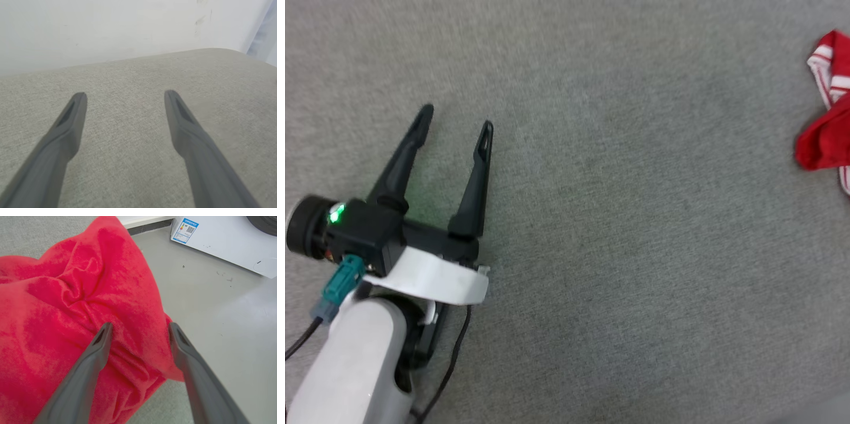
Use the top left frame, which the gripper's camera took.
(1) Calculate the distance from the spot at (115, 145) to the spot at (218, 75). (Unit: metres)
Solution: 0.235m.
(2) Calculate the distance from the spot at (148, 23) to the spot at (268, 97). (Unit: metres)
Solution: 0.359m.
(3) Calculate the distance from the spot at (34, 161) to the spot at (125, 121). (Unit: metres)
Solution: 0.133m.
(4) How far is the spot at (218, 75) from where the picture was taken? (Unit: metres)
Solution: 0.328m.
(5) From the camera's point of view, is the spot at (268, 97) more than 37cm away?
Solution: No.
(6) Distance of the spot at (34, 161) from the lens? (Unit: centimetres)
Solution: 6.5cm.
